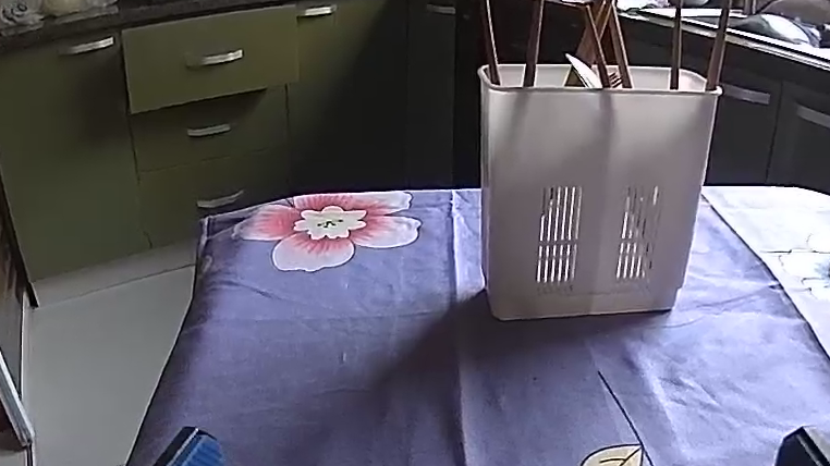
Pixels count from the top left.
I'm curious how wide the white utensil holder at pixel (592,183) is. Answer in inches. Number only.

5.5

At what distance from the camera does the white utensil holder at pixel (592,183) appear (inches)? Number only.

15.8

